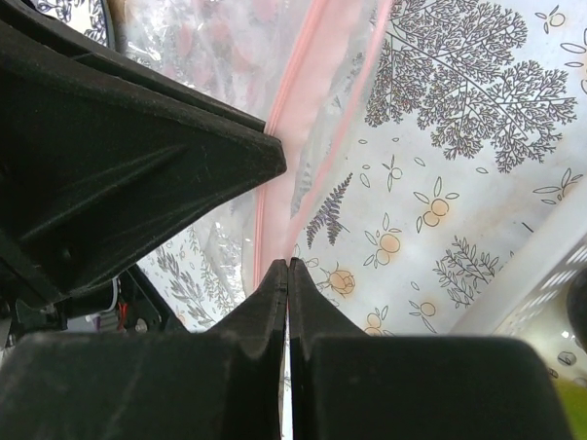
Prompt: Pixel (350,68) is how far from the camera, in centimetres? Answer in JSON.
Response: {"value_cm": 23.5}

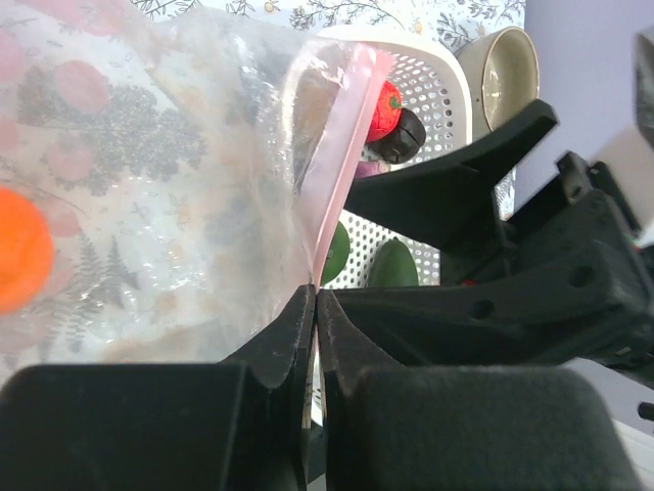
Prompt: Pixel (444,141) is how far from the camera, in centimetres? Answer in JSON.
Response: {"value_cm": 44.3}

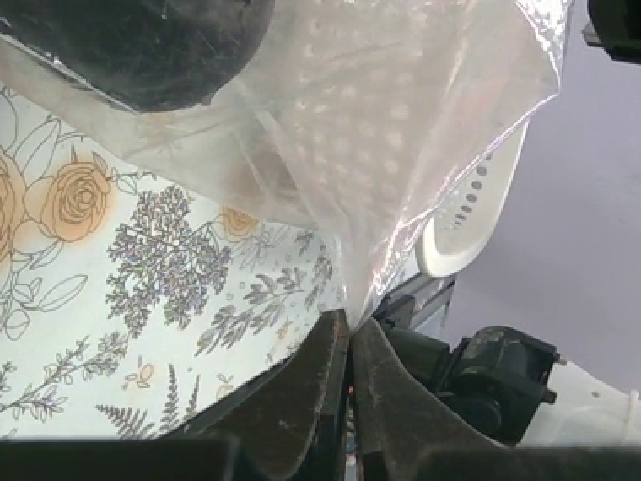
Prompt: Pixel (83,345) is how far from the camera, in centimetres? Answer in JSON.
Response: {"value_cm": 23.4}

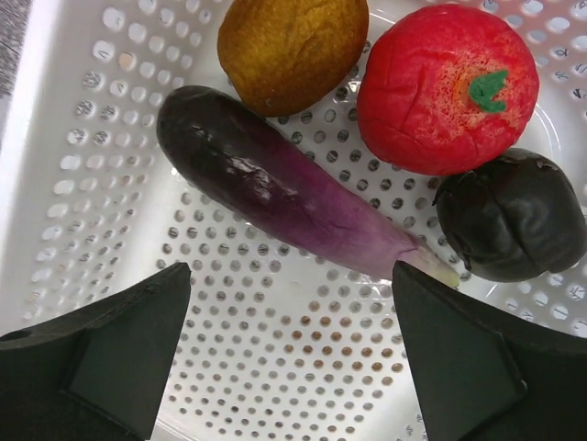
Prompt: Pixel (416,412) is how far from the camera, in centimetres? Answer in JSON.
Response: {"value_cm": 21.8}

